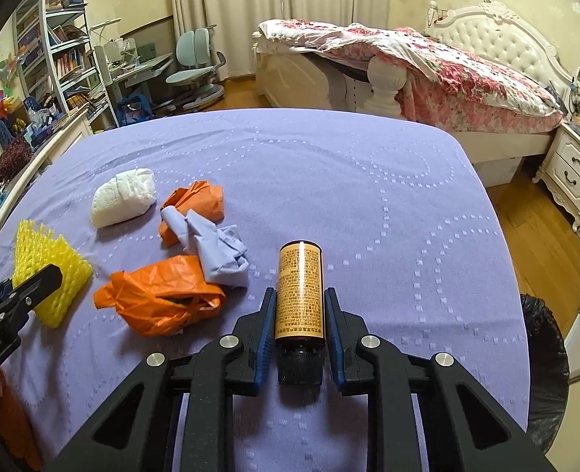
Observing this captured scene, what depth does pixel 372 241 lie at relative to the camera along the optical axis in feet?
0.485

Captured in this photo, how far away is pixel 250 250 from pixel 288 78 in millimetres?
1299

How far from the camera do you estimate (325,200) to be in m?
0.176

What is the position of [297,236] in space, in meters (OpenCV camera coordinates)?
(0.005, 0.001, 0.156)

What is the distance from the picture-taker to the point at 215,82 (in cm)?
218.3

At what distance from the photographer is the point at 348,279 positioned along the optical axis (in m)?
0.133

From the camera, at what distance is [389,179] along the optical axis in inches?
7.30

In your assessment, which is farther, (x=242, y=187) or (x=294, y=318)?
(x=242, y=187)

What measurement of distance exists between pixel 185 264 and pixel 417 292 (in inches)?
4.95

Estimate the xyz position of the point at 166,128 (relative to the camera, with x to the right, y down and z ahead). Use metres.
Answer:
(-0.185, -0.157, 0.302)

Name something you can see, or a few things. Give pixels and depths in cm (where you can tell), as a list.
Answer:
- crumpled orange bag [158,297]: 9.9 cm
- brown bottle [299,293]: 10.4 cm
- black-lined bin [545,376]

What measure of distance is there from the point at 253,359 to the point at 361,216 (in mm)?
122

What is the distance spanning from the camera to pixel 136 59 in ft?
5.291

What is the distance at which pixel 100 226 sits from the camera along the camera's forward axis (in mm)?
167

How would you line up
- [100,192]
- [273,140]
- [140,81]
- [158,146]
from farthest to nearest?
[140,81] > [158,146] > [273,140] > [100,192]

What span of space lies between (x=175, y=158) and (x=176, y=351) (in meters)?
0.205

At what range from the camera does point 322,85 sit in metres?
0.731

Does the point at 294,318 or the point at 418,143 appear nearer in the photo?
the point at 294,318
